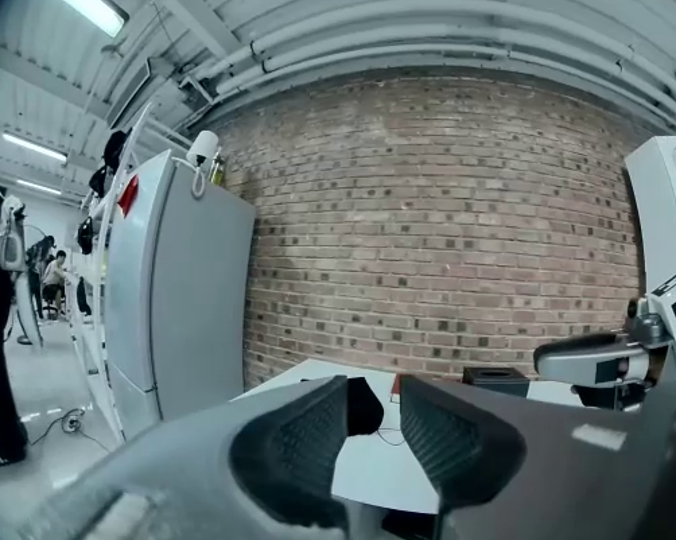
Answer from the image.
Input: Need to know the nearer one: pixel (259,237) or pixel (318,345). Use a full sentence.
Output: Between pixel (259,237) and pixel (318,345), the one more in the foreground is pixel (318,345).
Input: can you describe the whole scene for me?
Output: it's a wide, fisheye-looking view of an indoor workspace with a brick wall, a tall fridge-like cabinet on the left and a white table below. dark gripper fingers stick in from the bottom, and another robot gripper or similar device is over on the right. off to the left there's a shiny floor with some people in the background.
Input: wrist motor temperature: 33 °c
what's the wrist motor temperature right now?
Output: the wrist motor is at 33 °c.
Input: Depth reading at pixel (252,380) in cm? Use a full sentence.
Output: The camera sees pixel (252,380) at a depth of 107.6 centimetres.
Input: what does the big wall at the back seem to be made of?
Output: bricks
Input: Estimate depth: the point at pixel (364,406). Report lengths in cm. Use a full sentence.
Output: In this image, the depth of the point at pixel (364,406) is roughly 52.2 centimetres.
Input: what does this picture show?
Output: a gripper's view of a white table in front of a brick wall, inside a lab or workshop-like room.
